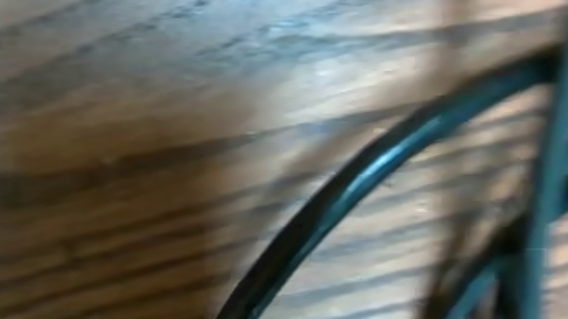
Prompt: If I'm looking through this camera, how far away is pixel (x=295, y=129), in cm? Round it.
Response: 9 cm.

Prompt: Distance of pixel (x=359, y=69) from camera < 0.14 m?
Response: Yes.

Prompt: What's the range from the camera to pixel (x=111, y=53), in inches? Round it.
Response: 3 in.

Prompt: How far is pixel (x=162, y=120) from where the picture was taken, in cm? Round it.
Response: 9 cm.

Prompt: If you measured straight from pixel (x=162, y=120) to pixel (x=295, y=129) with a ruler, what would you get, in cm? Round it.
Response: 2 cm.

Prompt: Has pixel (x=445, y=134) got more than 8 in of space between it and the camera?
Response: No.

